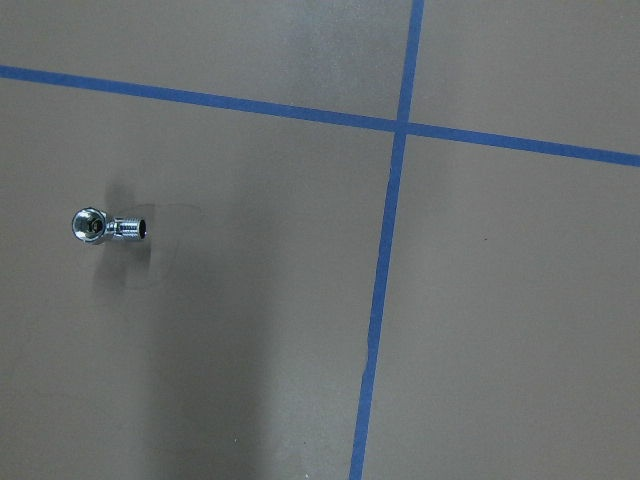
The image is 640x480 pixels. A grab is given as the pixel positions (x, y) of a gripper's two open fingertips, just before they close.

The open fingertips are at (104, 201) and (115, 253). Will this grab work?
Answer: Yes

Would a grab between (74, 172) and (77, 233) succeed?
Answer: No

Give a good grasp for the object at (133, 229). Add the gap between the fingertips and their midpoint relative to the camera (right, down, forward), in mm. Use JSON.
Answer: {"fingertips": [[115, 196], [121, 257]], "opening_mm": 47, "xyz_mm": [-153, -9, 351]}

